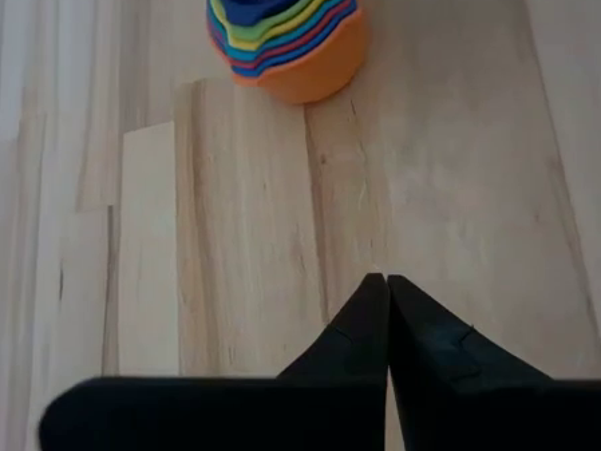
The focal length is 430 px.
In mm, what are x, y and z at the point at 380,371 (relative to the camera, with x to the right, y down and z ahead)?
(11, 21, 61)

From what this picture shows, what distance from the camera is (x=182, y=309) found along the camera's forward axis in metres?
0.275

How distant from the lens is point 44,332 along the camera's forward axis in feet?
1.014

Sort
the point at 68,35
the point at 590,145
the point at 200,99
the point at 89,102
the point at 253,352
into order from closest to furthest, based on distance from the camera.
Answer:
1. the point at 590,145
2. the point at 253,352
3. the point at 200,99
4. the point at 89,102
5. the point at 68,35

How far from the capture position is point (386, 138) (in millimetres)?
249

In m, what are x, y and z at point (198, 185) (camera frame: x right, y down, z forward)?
(-0.064, -0.026, 0.289)

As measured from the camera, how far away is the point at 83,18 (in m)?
0.356

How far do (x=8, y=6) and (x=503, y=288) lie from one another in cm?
44.4

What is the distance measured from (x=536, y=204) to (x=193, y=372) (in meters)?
0.216

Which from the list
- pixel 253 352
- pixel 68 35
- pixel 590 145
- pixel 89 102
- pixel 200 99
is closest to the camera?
pixel 590 145

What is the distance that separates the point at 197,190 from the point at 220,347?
99 millimetres

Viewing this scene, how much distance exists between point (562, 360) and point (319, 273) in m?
0.133

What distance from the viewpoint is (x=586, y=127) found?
0.210 m

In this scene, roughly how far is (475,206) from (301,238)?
10.0 centimetres

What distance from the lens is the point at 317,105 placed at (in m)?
0.269

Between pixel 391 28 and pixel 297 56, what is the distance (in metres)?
0.080

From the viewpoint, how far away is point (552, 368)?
7.70 inches

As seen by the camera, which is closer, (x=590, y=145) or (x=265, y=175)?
(x=590, y=145)

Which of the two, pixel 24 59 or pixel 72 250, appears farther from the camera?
pixel 24 59

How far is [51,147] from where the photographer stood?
1.116ft

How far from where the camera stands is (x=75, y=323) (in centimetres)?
30.2

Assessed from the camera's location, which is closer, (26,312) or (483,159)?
(483,159)

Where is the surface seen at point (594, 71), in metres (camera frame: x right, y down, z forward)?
(0.158, -0.083, 0.214)
